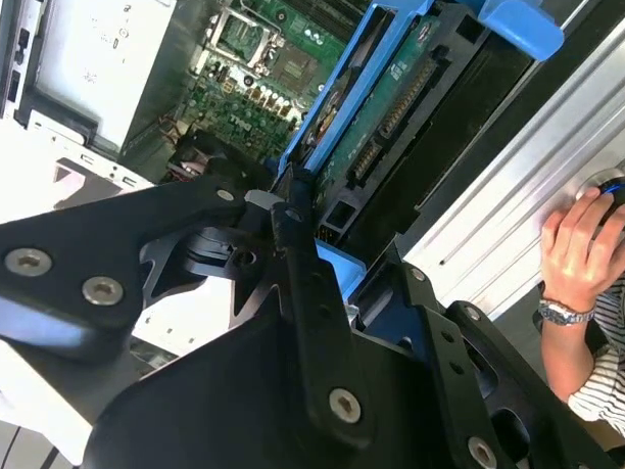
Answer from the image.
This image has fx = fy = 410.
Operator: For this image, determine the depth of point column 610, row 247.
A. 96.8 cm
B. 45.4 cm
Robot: B
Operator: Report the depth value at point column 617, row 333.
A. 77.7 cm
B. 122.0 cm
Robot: A
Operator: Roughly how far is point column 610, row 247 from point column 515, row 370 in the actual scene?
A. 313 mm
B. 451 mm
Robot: B
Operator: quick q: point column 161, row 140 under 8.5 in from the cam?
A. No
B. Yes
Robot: A
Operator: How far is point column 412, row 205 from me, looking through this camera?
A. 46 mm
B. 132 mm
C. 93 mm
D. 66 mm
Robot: B
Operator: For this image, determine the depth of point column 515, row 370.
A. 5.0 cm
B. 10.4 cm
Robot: B
